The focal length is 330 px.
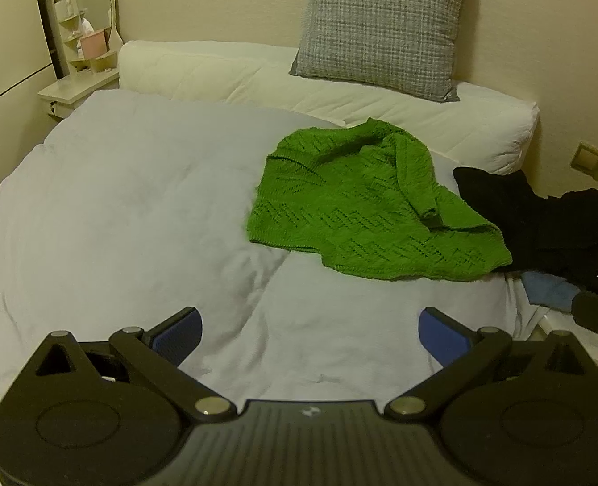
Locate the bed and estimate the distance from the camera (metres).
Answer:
(116, 213), 0.570 metres

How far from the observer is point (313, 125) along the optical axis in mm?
756

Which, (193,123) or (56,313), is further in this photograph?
(193,123)

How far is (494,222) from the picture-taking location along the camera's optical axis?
0.580 meters

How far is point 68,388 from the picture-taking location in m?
0.059

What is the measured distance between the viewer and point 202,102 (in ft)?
2.740

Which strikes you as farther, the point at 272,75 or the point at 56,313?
the point at 272,75

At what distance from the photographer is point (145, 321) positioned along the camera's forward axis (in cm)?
44.1

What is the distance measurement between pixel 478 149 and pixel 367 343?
0.523 metres

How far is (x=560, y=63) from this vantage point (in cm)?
55.7

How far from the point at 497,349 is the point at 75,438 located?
0.104 meters

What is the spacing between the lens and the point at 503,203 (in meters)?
0.602

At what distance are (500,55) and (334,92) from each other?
1.500 ft

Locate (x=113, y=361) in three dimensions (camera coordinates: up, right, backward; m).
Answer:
(-0.034, -0.054, -0.082)

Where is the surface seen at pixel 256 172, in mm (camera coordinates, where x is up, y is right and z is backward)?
(146, -90, -682)

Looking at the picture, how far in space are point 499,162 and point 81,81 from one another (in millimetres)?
1679

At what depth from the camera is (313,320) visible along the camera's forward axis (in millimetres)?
477

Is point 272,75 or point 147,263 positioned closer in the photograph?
point 147,263
